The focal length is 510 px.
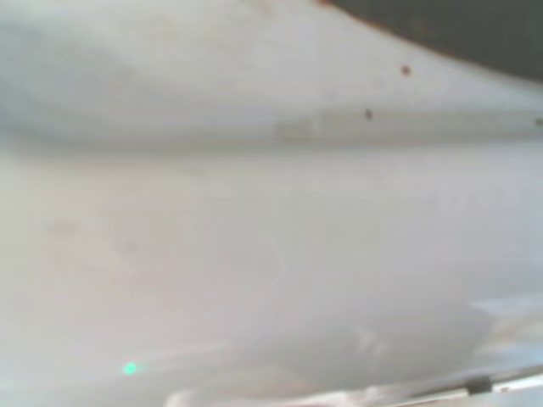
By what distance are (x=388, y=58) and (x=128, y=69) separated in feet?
0.111

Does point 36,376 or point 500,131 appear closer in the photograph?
point 36,376

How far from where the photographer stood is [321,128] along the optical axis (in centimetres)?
6.8

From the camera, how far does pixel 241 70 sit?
2.55 inches

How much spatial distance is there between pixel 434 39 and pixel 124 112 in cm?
4.2

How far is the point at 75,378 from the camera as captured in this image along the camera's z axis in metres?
0.052

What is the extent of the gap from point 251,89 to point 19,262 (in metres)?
0.034

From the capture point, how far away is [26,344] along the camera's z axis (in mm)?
50

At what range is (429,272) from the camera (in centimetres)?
6.0

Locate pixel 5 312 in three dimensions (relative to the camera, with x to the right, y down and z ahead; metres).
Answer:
(-0.026, 0.010, 0.049)

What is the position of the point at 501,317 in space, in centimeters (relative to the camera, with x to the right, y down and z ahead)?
(2.8, 1.4, 6.5)

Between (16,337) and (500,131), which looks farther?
(500,131)

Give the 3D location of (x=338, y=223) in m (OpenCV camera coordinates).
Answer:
(0.007, 0.002, 0.057)

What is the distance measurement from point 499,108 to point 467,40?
1.1 centimetres

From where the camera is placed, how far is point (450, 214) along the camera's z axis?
0.060 metres

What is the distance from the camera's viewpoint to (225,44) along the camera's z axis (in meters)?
0.064

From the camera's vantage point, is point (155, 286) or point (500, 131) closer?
point (155, 286)

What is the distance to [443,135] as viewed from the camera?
71mm

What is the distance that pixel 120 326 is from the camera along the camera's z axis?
0.172ft

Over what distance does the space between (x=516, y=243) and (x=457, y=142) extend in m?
0.014
